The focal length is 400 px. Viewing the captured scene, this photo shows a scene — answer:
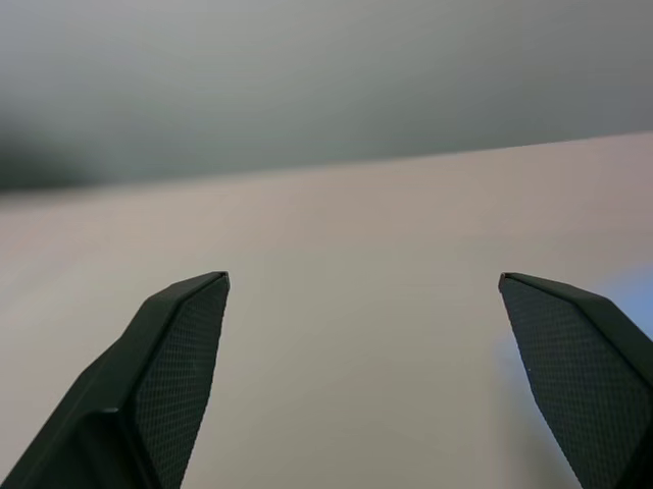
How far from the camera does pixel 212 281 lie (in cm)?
9.5

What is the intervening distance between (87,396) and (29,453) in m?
0.01

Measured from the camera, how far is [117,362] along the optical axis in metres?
0.06

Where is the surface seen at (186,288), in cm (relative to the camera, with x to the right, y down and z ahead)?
(-2.7, 0.9, 8.2)

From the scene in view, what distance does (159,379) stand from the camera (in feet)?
0.21

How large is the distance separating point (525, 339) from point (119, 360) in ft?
0.27

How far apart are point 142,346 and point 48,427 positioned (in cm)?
1.6

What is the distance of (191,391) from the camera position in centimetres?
7.6

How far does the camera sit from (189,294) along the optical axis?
0.257 feet

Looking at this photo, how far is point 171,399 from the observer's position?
0.07 meters

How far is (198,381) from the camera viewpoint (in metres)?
0.08

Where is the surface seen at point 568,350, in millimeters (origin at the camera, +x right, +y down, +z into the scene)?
(47, 20, 75)

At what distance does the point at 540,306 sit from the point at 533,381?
0.02 metres

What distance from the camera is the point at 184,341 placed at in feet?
0.24

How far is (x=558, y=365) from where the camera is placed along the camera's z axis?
78 mm

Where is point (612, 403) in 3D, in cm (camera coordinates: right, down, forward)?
(4.7, 2.5, 6.3)
